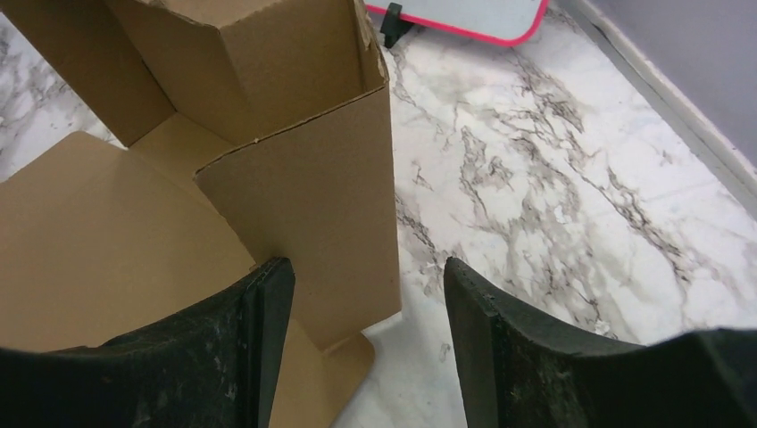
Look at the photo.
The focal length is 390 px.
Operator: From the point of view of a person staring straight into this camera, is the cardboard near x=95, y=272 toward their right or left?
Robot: right
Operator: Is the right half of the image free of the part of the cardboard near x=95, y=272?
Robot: yes
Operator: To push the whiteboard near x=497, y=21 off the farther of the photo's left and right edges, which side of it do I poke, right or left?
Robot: right
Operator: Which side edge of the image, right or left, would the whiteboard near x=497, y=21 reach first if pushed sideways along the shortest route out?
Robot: right
